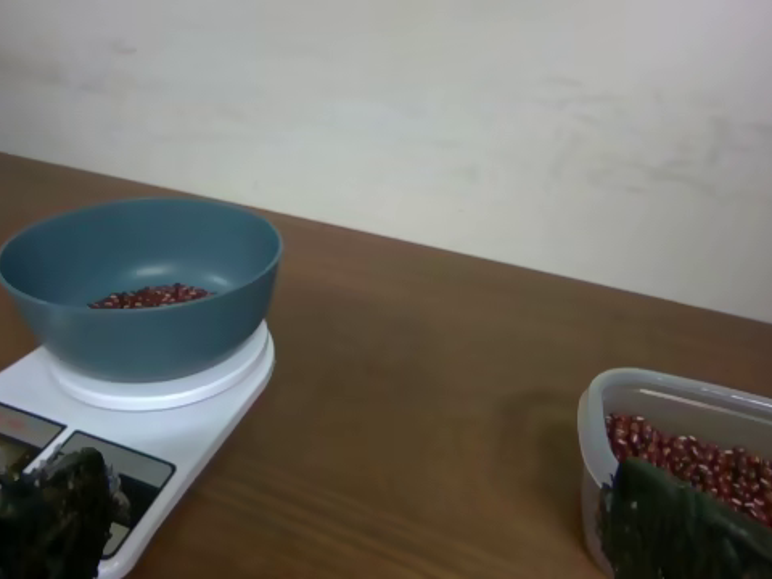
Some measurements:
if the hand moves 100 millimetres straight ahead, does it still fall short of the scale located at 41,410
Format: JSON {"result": true}
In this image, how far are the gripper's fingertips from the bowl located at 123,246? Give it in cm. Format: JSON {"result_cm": 35.7}
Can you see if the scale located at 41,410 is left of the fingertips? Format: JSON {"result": true}
